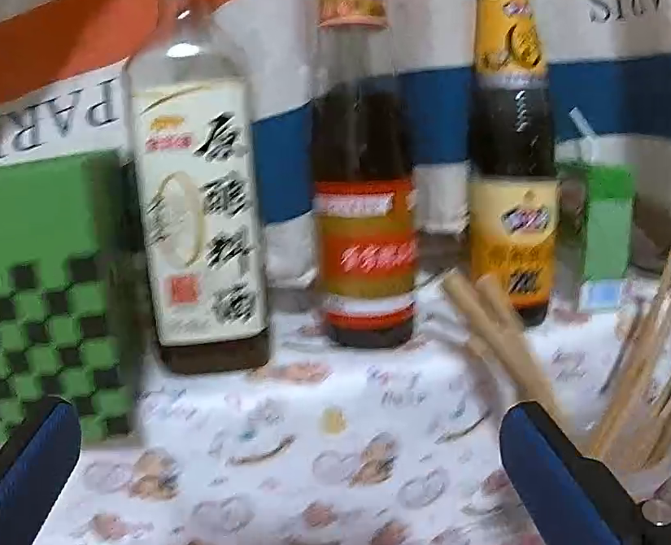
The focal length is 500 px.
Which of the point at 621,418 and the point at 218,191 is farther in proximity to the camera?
the point at 621,418

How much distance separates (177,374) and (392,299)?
13.5 cm

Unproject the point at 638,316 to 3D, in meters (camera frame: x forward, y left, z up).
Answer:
(0.339, -0.238, -0.035)

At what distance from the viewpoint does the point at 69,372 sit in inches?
7.93

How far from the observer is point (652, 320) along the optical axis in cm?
30.1

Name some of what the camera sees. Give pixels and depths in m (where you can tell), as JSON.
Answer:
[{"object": "red-capped sauce bottle", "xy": [361, 171], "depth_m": 0.276}, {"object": "yellow-labelled dark bottle", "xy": [512, 154], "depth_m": 0.292}, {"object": "clear bottle", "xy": [198, 202]}]

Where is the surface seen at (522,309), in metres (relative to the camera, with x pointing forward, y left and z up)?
(0.318, -0.126, -0.025)

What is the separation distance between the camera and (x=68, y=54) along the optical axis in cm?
28.5

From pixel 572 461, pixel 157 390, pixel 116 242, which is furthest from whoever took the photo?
pixel 157 390

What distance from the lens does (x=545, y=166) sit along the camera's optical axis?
0.964 ft

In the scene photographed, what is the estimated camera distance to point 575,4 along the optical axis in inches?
12.98

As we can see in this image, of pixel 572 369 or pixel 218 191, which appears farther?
pixel 572 369

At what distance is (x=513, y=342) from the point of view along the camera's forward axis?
0.930 feet

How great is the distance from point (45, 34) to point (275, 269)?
0.730 ft

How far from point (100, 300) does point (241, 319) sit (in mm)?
92

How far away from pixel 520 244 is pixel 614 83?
0.187 m

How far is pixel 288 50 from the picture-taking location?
0.273m

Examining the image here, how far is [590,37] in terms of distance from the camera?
1.124ft
